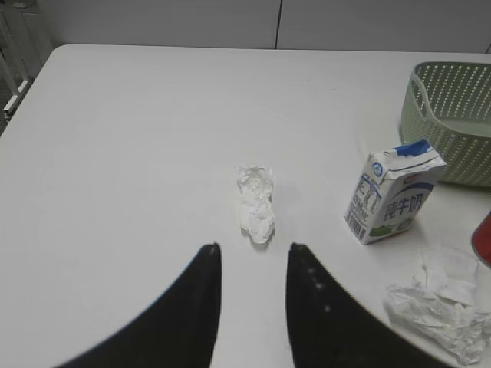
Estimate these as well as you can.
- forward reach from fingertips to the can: 9.1 inches
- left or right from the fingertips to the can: right
